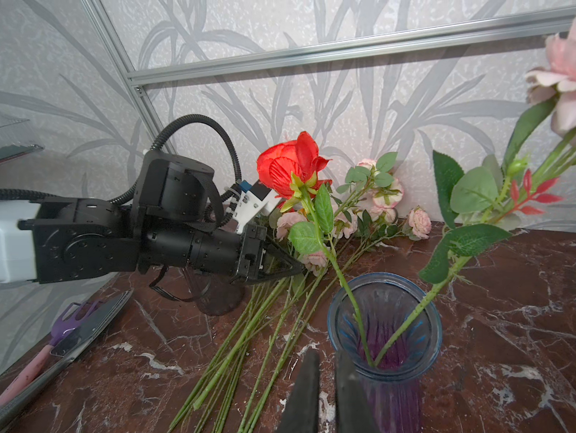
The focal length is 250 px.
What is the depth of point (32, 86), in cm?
55.8
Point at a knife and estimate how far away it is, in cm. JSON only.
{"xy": [84, 335], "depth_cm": 50.8}
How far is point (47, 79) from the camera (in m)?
0.578
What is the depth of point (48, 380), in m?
0.456
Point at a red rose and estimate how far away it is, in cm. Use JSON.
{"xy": [290, 157], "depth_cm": 25.3}
